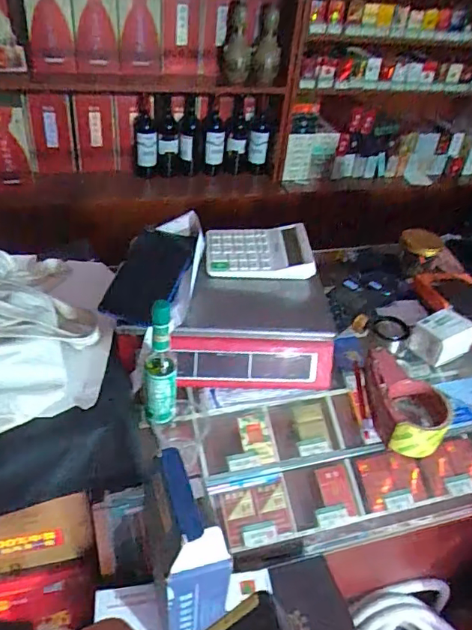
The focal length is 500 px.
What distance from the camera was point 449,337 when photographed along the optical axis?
2.539ft

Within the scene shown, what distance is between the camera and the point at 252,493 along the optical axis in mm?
816

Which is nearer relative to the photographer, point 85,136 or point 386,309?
point 386,309

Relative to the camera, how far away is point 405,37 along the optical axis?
1677 millimetres

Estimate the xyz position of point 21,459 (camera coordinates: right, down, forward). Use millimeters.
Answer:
(-238, 160, 556)

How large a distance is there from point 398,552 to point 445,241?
0.646 meters

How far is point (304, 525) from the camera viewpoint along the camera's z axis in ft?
2.685

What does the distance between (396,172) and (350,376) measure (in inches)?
53.49

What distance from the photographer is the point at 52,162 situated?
1.642 m

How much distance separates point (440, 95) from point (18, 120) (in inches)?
58.02

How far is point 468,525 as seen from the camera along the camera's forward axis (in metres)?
1.031

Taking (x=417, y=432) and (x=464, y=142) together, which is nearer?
(x=417, y=432)

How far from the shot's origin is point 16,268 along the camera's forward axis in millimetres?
777

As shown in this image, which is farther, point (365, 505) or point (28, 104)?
point (28, 104)

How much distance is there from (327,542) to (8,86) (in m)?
1.399

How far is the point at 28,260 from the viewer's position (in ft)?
2.599

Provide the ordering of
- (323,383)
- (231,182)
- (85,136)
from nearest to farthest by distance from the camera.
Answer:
(323,383)
(85,136)
(231,182)

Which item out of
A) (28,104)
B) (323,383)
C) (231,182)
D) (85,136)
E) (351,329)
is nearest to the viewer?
(323,383)

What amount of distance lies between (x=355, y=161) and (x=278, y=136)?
340 mm

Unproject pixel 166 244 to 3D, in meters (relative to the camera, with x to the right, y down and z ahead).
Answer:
(-0.100, -0.102, 0.725)

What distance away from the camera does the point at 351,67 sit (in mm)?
1712

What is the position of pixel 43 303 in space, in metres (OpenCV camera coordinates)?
(-0.264, -0.016, 0.685)

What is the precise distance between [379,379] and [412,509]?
304 millimetres
